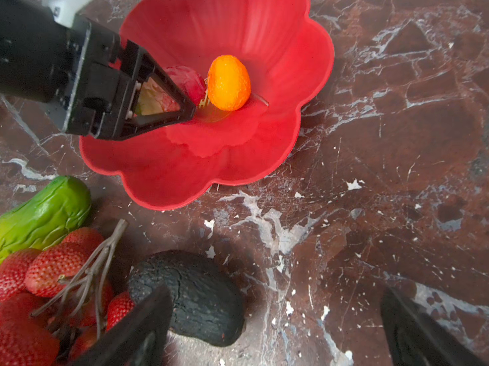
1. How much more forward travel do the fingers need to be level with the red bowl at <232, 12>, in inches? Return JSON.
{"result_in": 9.8}
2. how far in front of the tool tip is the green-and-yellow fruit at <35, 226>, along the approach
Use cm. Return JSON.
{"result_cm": 10.5}
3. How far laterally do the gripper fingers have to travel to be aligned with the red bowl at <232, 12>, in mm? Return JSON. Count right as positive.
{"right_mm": -44}
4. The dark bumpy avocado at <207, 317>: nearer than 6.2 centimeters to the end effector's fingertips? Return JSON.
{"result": false}
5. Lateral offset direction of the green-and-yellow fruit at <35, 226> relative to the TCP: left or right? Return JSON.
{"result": "left"}
